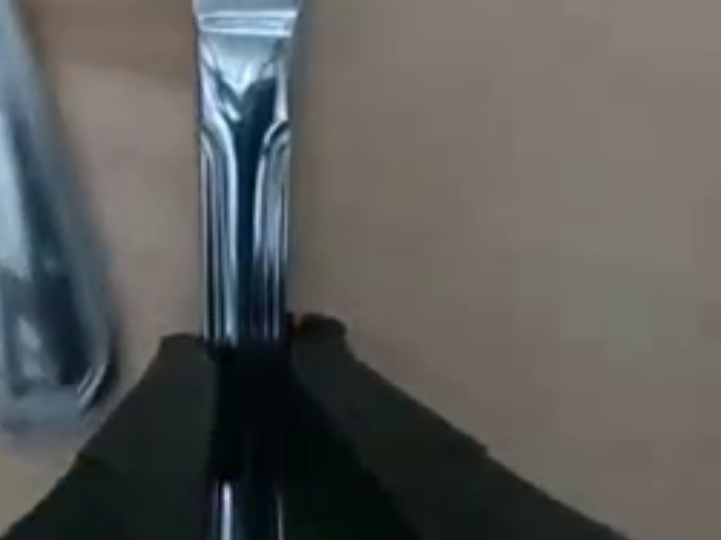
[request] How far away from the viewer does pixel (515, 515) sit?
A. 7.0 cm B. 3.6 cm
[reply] A.
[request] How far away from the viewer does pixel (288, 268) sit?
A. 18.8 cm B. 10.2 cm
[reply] B.
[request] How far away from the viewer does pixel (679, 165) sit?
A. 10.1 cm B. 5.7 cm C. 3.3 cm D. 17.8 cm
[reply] A.
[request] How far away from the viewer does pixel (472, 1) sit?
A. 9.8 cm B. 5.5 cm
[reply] A.
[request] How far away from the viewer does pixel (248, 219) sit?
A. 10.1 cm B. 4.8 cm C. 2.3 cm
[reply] A.
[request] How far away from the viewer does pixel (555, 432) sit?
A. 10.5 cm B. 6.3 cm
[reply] A.
